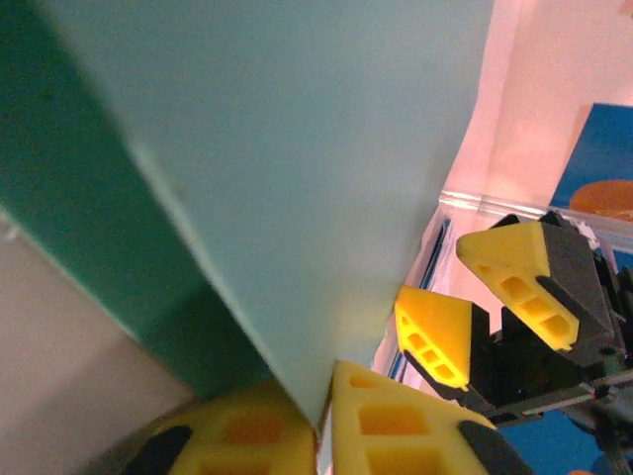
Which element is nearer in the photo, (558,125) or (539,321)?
(539,321)

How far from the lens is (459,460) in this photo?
54mm

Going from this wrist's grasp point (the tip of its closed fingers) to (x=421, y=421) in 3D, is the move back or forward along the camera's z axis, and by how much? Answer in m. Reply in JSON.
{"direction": "back", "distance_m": 0.028}

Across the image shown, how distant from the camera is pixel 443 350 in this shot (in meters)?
0.219

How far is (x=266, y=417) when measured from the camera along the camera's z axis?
2.79 inches

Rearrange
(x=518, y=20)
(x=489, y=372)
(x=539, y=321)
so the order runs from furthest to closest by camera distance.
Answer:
(x=518, y=20) > (x=489, y=372) > (x=539, y=321)

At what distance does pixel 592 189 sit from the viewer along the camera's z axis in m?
0.704

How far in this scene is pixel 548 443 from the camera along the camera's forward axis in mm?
602

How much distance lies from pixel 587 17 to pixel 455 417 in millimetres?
617

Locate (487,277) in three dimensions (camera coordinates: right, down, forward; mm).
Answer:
(79, 19, 181)

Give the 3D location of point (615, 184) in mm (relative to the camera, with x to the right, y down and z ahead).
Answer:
(526, -92, 677)

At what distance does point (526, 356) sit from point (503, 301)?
2.43 inches

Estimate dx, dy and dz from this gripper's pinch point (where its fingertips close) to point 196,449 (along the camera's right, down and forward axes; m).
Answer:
(-0.020, -0.003, -0.036)

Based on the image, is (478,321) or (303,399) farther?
(478,321)

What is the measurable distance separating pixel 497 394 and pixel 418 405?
0.184 m

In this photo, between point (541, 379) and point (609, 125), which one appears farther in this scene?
point (609, 125)

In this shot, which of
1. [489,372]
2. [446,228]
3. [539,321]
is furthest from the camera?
[446,228]

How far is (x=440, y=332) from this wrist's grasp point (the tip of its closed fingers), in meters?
0.150

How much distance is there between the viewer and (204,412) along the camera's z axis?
0.068 m

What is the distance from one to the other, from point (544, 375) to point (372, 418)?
0.567 feet

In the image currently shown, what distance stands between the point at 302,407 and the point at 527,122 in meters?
0.707

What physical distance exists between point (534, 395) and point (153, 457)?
204 mm

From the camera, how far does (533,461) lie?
592mm

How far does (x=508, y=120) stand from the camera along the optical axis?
2.142 feet

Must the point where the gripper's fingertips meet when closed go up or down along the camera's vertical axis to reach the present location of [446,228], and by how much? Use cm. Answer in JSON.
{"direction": "up", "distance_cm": 4.3}

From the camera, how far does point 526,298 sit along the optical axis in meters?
0.174

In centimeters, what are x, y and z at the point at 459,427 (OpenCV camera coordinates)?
(2.3, 3.0, 6.2)
